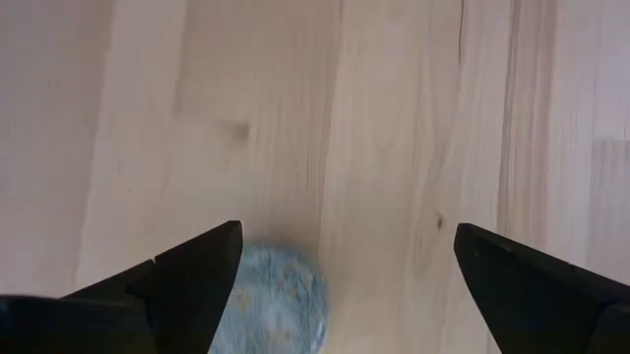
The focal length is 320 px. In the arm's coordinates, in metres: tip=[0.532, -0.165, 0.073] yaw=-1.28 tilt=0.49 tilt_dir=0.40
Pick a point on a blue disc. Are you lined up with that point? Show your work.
Blue disc: at (274, 320)
Spot straight below the gripper: (344, 231)
Gap right in the image ≈ -0.032 m
Gap up in the image ≈ -0.038 m
Image right, in the arm's axes = (cos(yaw), sin(yaw)) = (cos(-1.28), sin(-1.28)) = (0.287, -0.958)
Image up, in the arm's axes = (-sin(yaw), cos(yaw)) = (0.958, 0.287)
Move = gap right × image right + gap up × image up = -0.032 × (0.287, -0.958) + (-0.038) × (0.958, 0.287) = (-0.046, 0.020) m
New position = tip + move = (0.532, -0.165) + (-0.046, 0.020) = (0.486, -0.145) m
Distance to move = √((-0.046)² + 0.020²) = 0.050 m
Lined up (within 0.02 m)? 0.050 ≥ 0.02, so no
